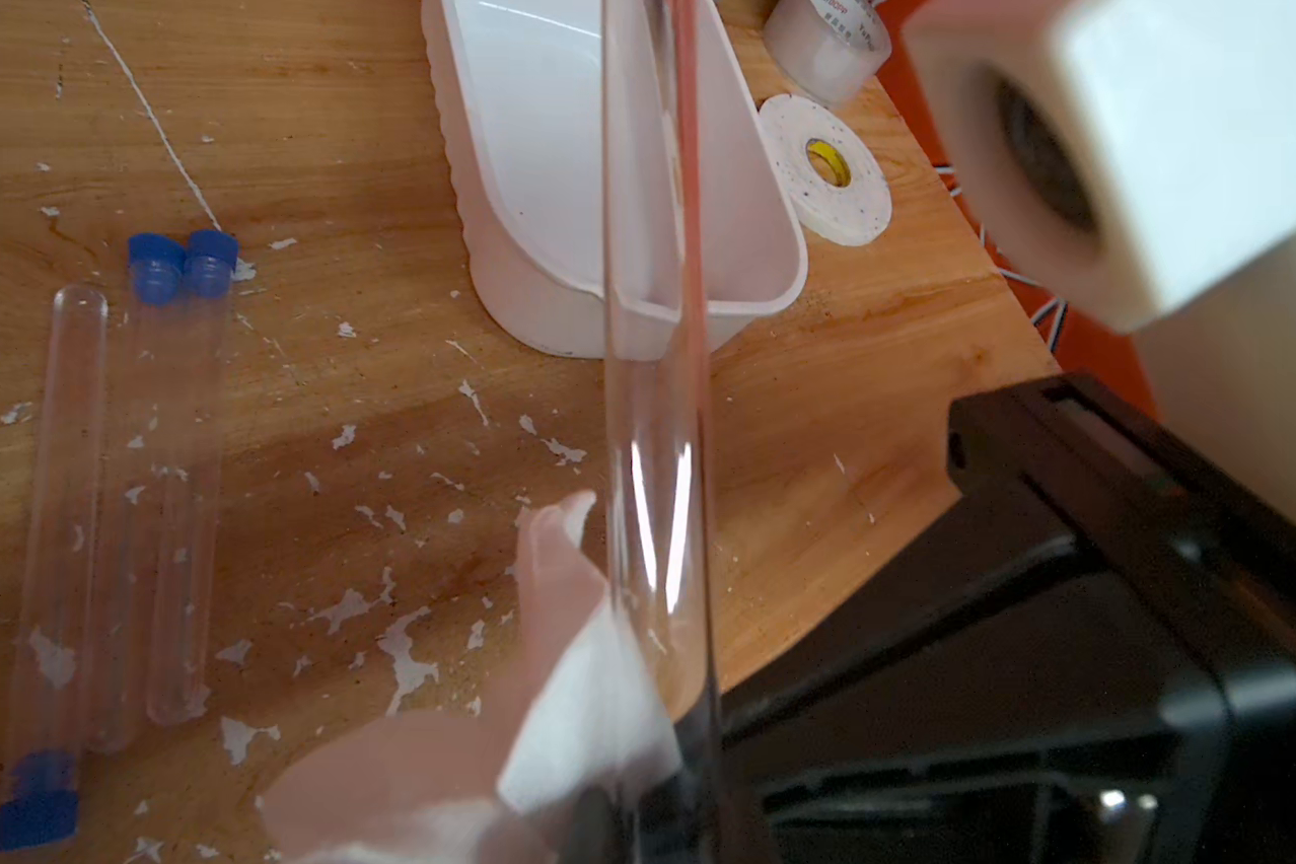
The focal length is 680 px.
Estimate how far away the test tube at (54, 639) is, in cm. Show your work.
True size ≈ 16.1 cm
Edge pixels: (33, 845), (92, 287)
Size in the image = √((92 − 33)² + (845 − 287)²) = 561 px
Depth = focal length × true size ÷ size in the image = 680 × 16.1 ÷ 561 = 19.5 cm
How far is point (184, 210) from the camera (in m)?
0.266
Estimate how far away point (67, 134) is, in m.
0.256
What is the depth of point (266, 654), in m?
0.220
